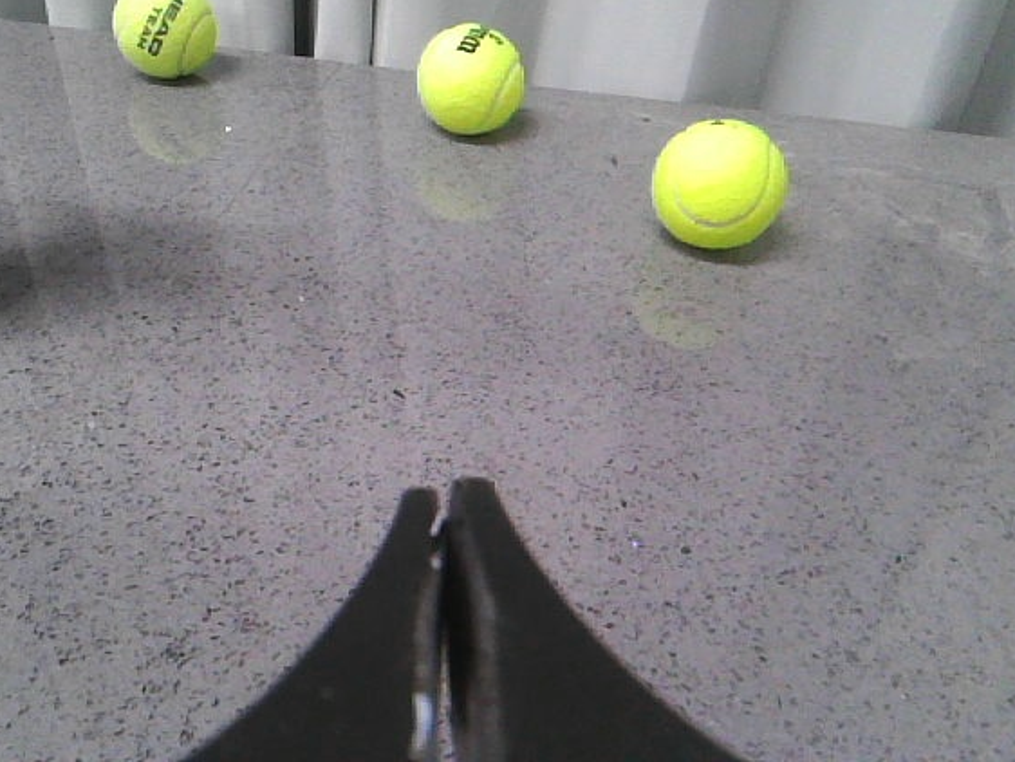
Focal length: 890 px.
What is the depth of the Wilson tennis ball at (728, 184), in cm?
43.2
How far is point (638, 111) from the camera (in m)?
0.63
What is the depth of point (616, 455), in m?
0.34
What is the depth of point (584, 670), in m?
0.07
